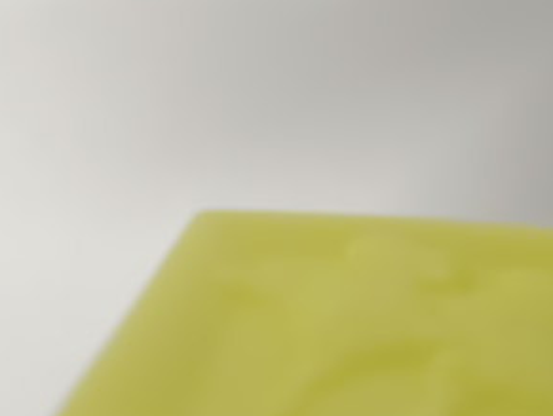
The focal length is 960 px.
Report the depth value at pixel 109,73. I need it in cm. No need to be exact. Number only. 20
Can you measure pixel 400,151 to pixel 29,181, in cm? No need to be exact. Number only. 7
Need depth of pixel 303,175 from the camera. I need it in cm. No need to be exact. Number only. 19
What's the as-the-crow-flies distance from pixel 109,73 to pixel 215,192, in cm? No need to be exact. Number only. 3
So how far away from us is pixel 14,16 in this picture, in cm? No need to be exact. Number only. 19
